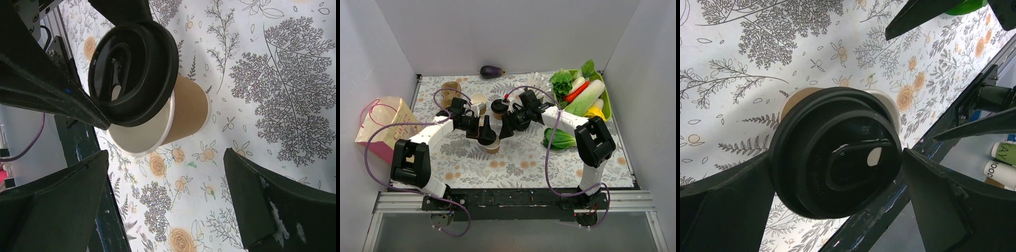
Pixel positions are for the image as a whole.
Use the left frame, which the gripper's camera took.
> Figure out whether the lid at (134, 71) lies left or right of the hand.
Left.
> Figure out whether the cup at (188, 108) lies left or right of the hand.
Right.
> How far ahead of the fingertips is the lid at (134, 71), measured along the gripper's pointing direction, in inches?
1.9 in.
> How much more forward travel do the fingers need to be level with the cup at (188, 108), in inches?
2.0 in.
